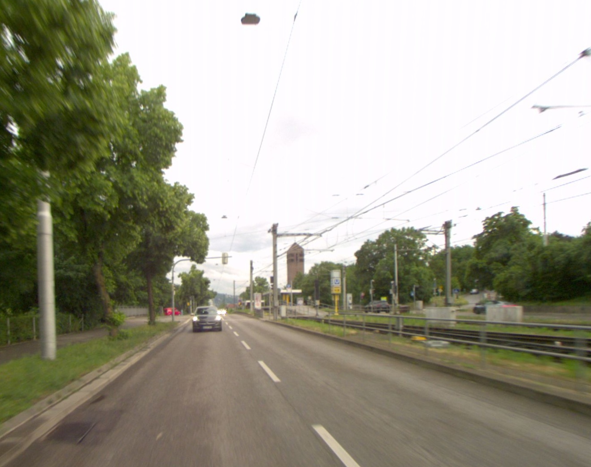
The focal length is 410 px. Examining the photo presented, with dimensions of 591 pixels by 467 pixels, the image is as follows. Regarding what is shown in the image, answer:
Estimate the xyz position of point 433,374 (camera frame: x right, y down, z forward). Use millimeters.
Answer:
(2776, 2952, 8915)

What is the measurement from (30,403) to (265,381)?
4.74 metres

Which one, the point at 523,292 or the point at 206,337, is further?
the point at 523,292

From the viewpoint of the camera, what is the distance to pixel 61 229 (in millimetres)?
12275

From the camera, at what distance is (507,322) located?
75.8ft

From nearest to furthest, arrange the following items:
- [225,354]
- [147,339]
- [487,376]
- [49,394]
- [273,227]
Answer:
[49,394] → [487,376] → [225,354] → [147,339] → [273,227]

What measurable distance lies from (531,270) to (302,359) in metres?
38.2

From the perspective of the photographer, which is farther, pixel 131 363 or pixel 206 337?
pixel 206 337

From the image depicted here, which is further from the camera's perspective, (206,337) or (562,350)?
(206,337)

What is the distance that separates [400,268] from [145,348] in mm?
70129

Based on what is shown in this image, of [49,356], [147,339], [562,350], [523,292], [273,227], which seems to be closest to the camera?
[49,356]

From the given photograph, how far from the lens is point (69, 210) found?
12.5 meters

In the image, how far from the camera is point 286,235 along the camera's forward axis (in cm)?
3490

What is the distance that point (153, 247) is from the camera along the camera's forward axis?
2288cm

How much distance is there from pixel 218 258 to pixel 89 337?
17.3 m

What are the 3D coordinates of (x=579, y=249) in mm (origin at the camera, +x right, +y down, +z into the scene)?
(21242, 1713, 37423)

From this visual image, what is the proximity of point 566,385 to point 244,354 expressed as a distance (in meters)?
8.05

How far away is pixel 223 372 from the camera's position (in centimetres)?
951

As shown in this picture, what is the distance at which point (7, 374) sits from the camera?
7759 millimetres

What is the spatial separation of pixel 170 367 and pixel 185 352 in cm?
323

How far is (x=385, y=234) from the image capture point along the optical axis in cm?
8657

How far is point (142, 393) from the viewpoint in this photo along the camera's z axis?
7128 millimetres

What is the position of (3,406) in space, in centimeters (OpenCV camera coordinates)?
(-424, 244, 492)
